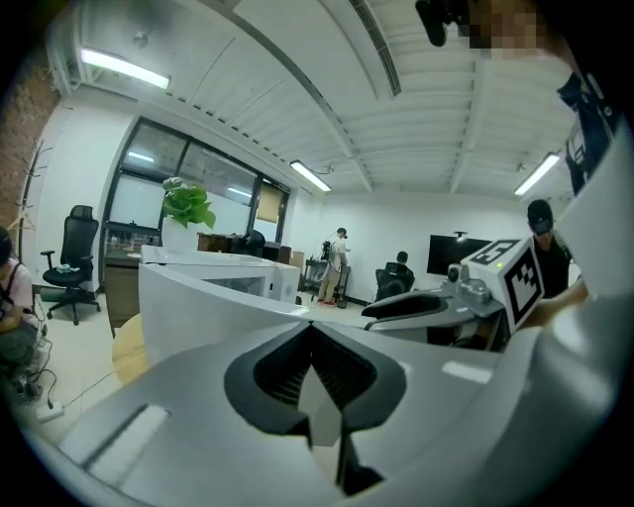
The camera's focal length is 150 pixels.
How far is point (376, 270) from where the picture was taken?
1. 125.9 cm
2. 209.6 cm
2. 209.6 cm
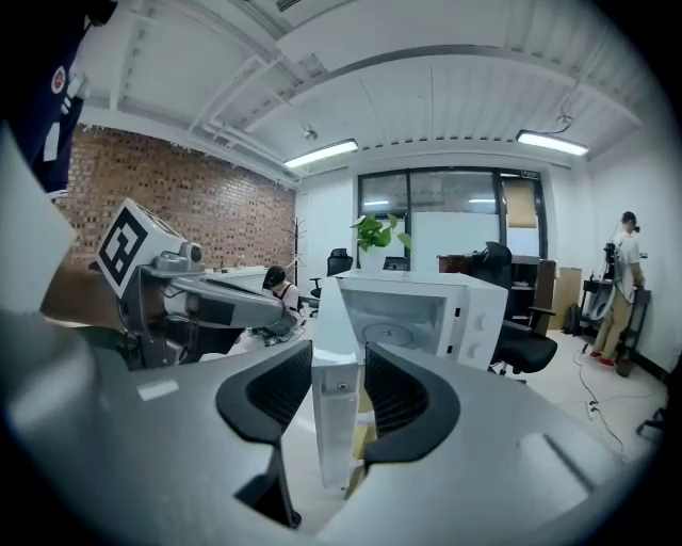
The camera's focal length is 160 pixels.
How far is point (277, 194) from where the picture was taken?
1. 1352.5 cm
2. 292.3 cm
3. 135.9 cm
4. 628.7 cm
2. 292.3 cm
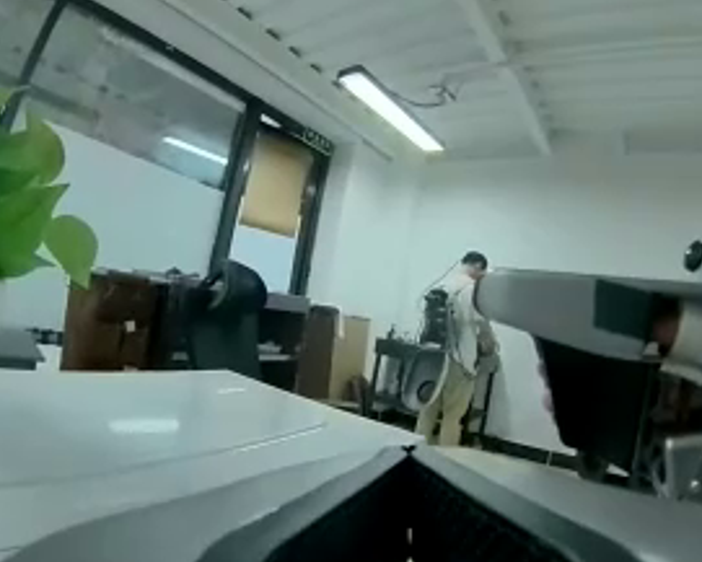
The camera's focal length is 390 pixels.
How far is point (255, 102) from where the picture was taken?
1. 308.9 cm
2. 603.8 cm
1. 308.9 cm
